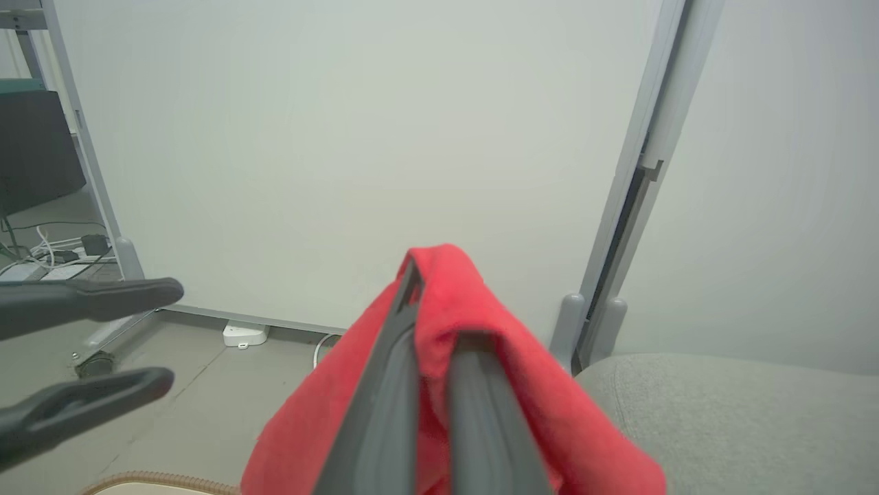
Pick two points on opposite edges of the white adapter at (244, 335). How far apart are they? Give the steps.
Real size: about 10.2 cm
Edges: (222, 332), (266, 339)
Apparent size = sqrt((266 - 222)^2 + (339 - 332)^2) = 45 px
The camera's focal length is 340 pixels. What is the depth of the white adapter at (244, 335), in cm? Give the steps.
Distance from the camera = focal length * real size / apparent size = 340 * 10.2 / 45 = 77.1 cm
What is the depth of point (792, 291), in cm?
58.2
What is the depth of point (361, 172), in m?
0.584
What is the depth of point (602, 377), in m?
0.358
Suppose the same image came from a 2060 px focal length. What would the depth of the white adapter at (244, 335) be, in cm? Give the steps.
Distance from the camera = focal length * real size / apparent size = 2060 * 10.2 / 45 = 466.9 cm
